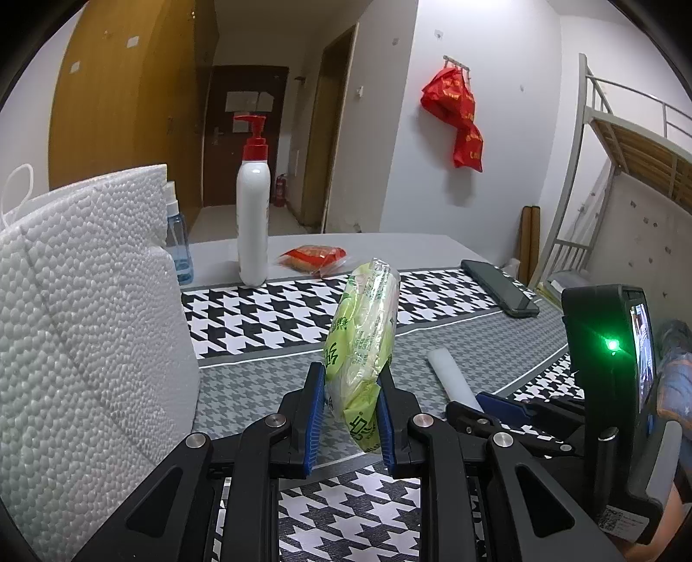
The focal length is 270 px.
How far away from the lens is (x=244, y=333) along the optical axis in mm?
242

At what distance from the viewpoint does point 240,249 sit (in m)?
0.284

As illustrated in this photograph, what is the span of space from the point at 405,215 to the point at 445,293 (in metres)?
1.164

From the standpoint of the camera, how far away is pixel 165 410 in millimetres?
110

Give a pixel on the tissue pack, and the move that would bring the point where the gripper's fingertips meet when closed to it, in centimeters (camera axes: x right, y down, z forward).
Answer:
[361,346], offset (0.6, -1.5, -1.8)

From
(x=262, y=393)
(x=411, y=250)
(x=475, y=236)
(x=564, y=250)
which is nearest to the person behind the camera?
(x=262, y=393)

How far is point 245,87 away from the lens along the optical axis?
247.5 centimetres

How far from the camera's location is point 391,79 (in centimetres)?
106.3

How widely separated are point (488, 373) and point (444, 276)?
0.691 ft

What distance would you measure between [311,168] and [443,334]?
2647 mm

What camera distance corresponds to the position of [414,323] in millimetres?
294

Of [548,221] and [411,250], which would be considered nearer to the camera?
[411,250]

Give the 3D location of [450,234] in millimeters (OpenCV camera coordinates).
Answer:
(665, -433, 1613)

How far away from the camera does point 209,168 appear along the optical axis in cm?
293.5

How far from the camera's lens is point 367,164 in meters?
1.441

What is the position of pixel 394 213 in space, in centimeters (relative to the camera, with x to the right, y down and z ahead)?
(25.5, -47.6, 138.8)

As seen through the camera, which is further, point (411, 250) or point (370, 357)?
point (411, 250)

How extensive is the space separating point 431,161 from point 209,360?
1.472 m
